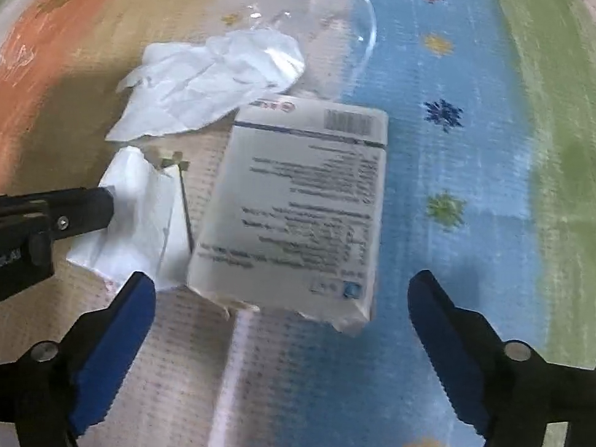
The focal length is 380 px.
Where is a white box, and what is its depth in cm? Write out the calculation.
Location: (302, 208)
Endpoints: (210, 195), (380, 224)
Size in the image = sqrt((380 - 210)**2 + (224 - 195)**2) = 172 px
Real size ~ 7.0 cm
Depth = focal length * real size / size in the image = 380 * 7.0 / 172 = 15.5 cm
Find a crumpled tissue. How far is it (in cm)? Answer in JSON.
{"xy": [211, 79], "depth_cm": 20.0}
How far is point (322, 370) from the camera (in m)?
0.143
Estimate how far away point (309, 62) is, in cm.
22.3
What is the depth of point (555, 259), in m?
0.157
